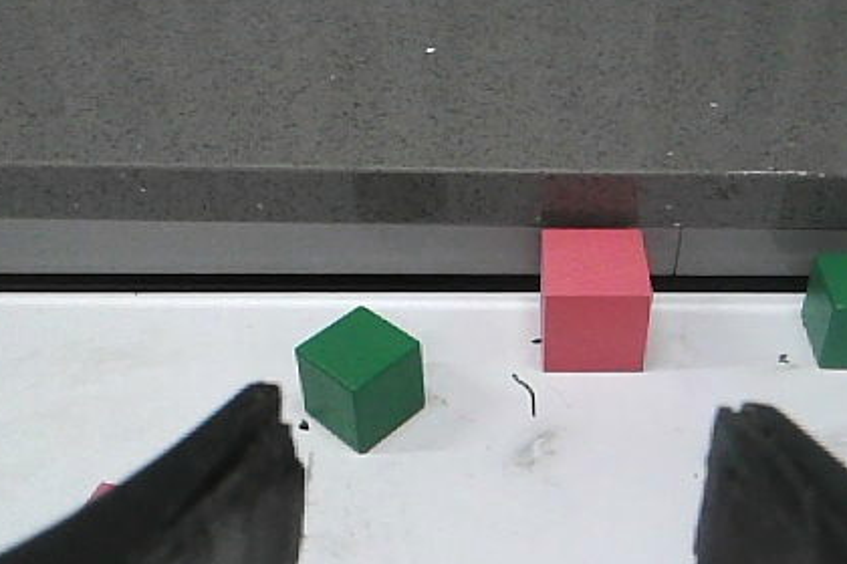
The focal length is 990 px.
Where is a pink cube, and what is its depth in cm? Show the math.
Location: (595, 289)
Edges: (596, 230), (596, 371)
Apparent span = 371 - 230 = 141 px
Real span ≈ 8.2 cm
Distance = focal length × real span / apparent span = 990 × 8.2 / 141 = 57.6 cm
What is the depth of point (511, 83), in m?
0.653
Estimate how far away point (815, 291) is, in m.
0.585
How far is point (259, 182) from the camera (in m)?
0.578
